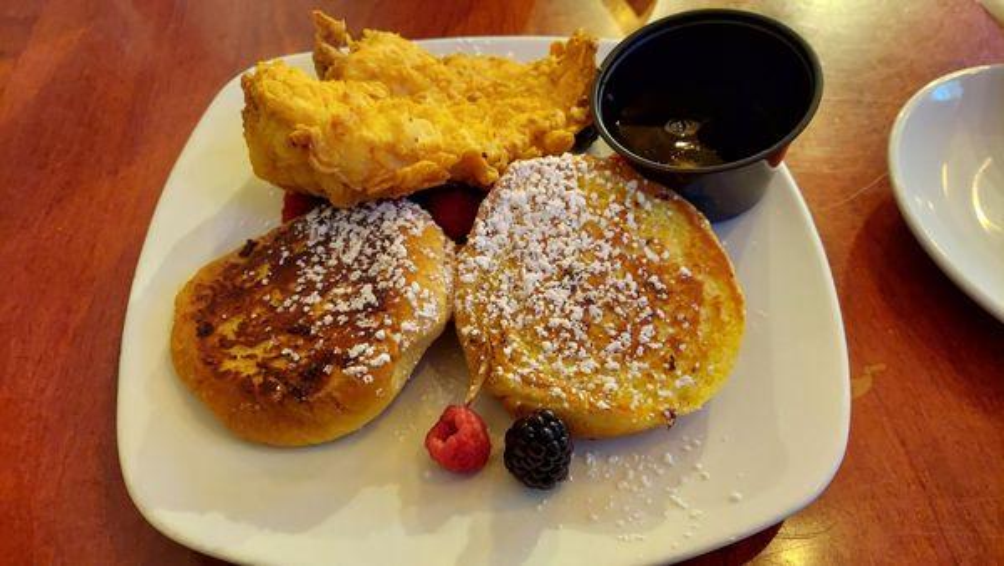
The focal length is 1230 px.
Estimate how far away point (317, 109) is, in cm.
40.1
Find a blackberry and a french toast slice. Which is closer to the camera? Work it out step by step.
Blackberry: pixel (539, 449), depth ≈ 36.1 cm
French toast slice: pixel (596, 298), depth ≈ 39.8 cm
Comparison: 36.1 < 39.8
Closer to the camera: blackberry
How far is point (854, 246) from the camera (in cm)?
45.5
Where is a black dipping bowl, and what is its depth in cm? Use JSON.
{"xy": [713, 94], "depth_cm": 45.2}
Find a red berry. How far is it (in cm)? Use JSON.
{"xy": [459, 441], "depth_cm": 37.2}
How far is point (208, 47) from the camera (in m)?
0.56
